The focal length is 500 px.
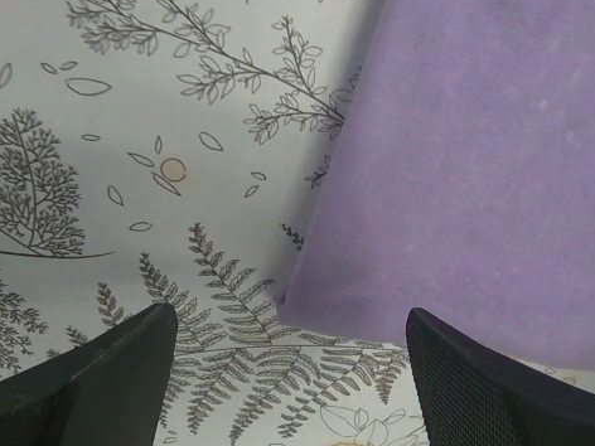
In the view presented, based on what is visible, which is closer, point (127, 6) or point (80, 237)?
point (127, 6)

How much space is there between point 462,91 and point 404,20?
0.03 metres

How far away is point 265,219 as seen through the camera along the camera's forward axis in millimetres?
161

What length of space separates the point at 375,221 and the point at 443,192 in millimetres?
24

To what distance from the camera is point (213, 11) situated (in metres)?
0.13

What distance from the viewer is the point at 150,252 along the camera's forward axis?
15.9 cm

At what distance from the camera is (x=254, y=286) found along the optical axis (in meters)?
0.17

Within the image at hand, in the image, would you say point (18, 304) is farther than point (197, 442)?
No

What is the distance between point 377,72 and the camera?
0.15 metres

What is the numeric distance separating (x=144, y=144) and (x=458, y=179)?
0.10 metres

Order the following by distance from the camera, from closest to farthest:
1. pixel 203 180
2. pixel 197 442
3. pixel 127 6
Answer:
1. pixel 127 6
2. pixel 203 180
3. pixel 197 442

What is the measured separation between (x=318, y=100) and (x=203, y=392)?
4.58 inches

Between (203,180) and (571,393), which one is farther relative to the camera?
(203,180)

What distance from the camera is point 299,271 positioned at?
16.7cm

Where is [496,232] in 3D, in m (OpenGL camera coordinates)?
(0.069, -0.003, -0.173)

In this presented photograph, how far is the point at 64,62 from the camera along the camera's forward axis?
0.13 m

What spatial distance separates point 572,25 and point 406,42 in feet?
0.17

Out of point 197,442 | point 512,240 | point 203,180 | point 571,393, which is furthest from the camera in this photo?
point 197,442

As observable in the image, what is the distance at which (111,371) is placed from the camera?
0.320 ft

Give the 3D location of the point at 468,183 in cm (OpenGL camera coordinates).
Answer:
(5.6, 1.3, -16.5)

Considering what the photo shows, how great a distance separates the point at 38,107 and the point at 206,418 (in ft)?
0.42

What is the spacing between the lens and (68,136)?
5.52 inches

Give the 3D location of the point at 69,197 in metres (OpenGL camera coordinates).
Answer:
(-0.068, 0.008, -0.147)
